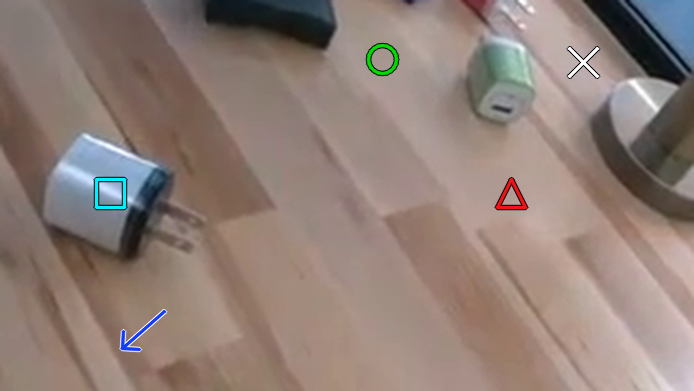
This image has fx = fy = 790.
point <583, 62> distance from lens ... 51.2 centimeters
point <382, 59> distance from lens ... 43.2 centimeters
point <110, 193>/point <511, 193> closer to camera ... Point <110, 193>
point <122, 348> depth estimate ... 27.5 centimeters
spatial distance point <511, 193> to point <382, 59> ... 10.0 centimeters
